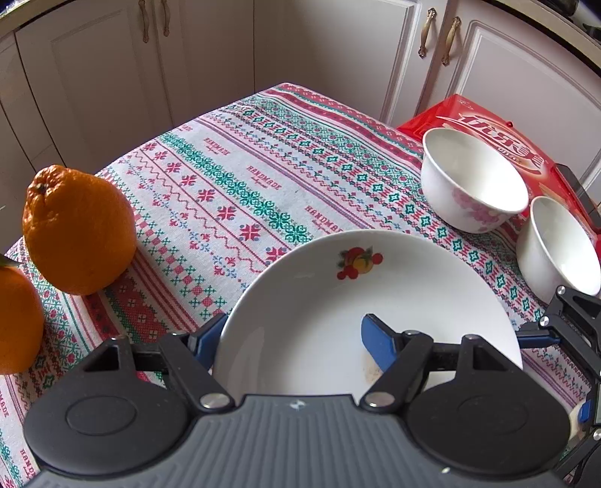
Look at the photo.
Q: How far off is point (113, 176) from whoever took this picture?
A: 228 mm
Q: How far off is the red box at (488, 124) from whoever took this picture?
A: 392 mm
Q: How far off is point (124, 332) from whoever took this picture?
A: 152 mm
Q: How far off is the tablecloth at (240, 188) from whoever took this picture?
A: 230 mm
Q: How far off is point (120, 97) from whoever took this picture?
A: 581 mm
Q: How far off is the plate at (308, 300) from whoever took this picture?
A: 156 mm
